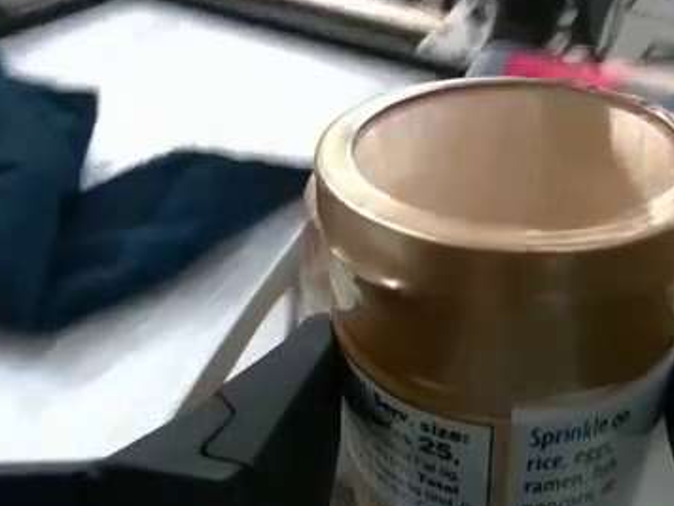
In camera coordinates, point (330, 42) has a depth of 0.553 metres.
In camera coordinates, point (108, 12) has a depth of 0.562 metres.
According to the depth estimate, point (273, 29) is 0.569 metres from the camera.
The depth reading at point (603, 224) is 0.067 metres.
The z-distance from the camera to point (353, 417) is 0.094 metres.
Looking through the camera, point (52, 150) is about 0.299 metres away.
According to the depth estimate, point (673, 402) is 0.081 metres from the camera.
